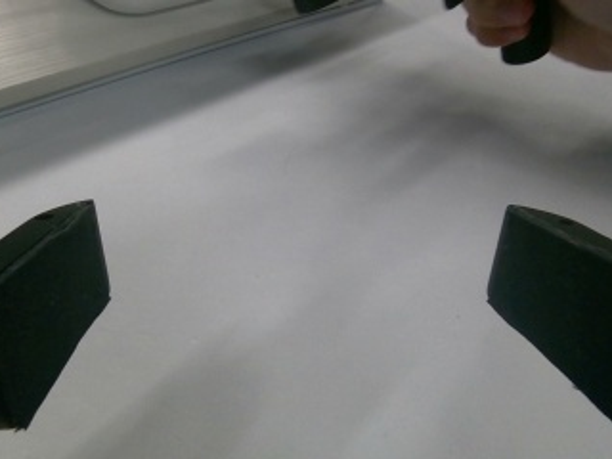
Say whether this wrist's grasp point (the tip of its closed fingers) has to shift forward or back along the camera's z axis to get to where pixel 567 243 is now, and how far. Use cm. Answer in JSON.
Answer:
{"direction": "back", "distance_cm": 3.2}

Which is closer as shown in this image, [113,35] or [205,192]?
[205,192]

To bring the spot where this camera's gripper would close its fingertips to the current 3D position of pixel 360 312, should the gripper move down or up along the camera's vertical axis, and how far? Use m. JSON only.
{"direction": "down", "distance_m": 0.031}

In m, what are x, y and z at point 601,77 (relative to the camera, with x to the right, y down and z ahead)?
(0.240, -0.124, 0.359)

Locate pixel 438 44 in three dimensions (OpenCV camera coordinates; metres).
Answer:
(0.104, -0.146, 0.336)

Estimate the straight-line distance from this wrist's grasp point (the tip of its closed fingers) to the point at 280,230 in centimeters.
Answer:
7.2

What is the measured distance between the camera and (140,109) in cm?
21.4

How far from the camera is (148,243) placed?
16.3 centimetres

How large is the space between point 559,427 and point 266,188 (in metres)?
0.147

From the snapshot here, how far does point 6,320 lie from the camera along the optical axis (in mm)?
59

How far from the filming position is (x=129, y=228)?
165mm

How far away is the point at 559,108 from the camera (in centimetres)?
31.0

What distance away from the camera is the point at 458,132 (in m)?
0.262

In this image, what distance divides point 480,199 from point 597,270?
0.159 metres

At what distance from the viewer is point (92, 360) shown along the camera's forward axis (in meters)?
0.129

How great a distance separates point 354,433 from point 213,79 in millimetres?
204

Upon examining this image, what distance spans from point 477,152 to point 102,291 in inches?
8.99

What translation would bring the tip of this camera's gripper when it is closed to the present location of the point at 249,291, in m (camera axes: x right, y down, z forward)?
(-0.022, 0.022, 0.048)

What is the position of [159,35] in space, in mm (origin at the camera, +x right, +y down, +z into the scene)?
(-85, -113, 234)

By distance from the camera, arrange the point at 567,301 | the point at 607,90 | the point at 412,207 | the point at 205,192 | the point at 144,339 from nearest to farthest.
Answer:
the point at 567,301, the point at 144,339, the point at 205,192, the point at 412,207, the point at 607,90

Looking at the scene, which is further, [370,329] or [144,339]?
[370,329]

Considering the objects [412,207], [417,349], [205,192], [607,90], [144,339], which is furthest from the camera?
[607,90]

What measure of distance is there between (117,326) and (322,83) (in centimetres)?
19.6

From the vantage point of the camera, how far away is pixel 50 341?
70mm

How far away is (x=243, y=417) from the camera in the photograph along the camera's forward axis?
0.427ft

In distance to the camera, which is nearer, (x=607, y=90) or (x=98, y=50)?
(x=98, y=50)

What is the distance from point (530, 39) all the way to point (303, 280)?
0.602 feet
